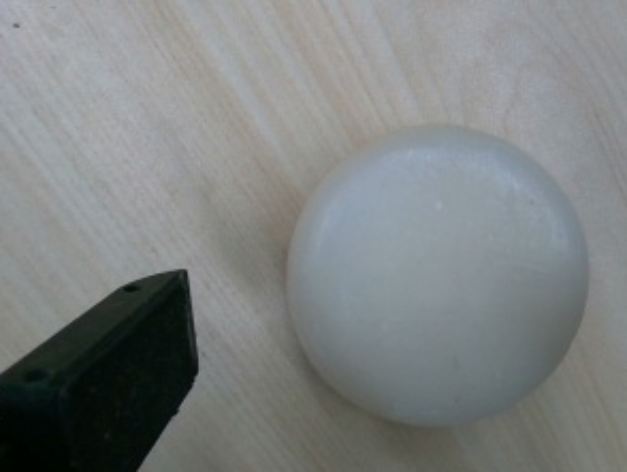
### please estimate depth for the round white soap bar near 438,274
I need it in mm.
The camera is 95 mm from the round white soap bar near 438,274.

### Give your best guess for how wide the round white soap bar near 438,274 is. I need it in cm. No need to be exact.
Maybe 7 cm.

